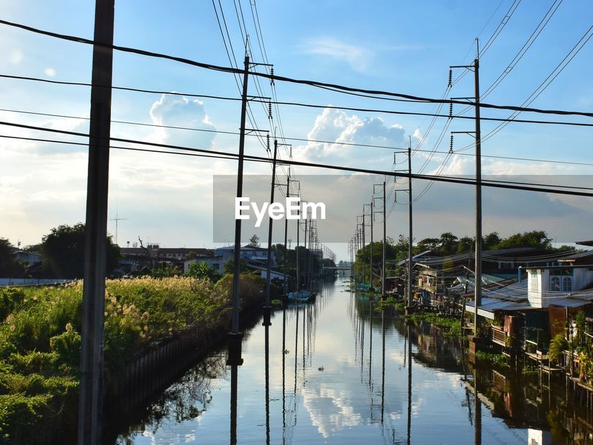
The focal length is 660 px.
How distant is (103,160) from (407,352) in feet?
95.6

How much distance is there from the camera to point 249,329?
50.1 metres

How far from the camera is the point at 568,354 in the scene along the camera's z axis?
79.3 ft

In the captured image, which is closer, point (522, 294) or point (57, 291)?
point (57, 291)

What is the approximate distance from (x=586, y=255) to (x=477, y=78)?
15.0 m

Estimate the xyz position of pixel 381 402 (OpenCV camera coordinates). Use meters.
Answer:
(3.03, 6.42, 23.52)

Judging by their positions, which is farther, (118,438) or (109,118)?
(118,438)

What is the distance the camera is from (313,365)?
32.5m

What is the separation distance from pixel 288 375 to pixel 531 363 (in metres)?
11.3

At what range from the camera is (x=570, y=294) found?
29.8m

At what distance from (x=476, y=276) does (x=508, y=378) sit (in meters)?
8.25

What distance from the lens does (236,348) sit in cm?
3468

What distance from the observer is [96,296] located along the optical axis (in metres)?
11.0

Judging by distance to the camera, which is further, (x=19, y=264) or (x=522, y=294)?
(x=19, y=264)

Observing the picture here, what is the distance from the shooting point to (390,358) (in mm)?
34492

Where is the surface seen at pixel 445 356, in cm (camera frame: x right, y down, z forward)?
(810, 727, 3549)

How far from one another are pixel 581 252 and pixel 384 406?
3363 cm

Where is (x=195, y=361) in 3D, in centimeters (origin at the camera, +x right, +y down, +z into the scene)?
(-519, 721, 3487)

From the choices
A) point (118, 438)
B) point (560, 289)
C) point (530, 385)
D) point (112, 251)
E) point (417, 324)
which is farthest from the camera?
point (112, 251)

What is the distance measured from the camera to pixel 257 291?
2616 inches

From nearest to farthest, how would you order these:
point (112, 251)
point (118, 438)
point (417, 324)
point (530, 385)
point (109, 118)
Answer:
point (109, 118) → point (118, 438) → point (530, 385) → point (417, 324) → point (112, 251)

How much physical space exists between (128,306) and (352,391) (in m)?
10.1

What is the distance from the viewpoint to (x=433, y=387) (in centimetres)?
2646
